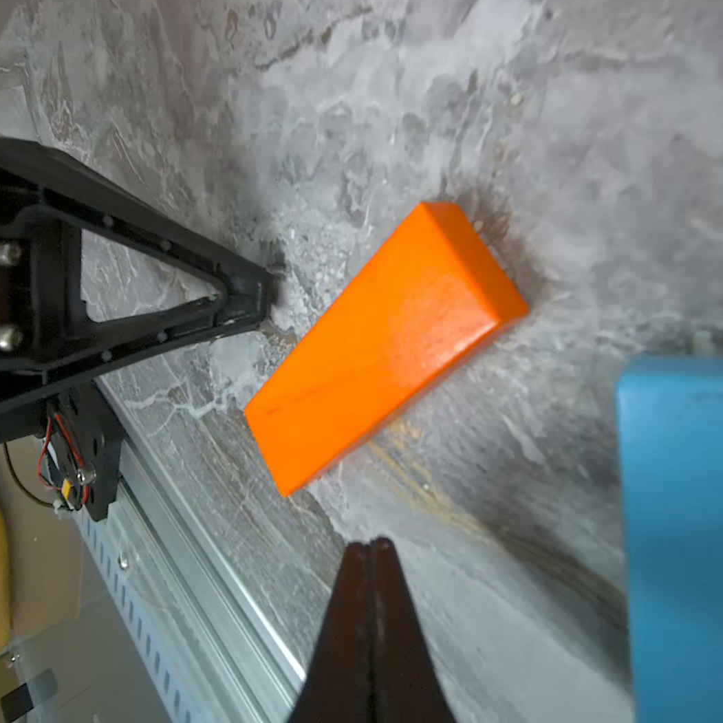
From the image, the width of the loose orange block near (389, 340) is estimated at 1.1 inches.
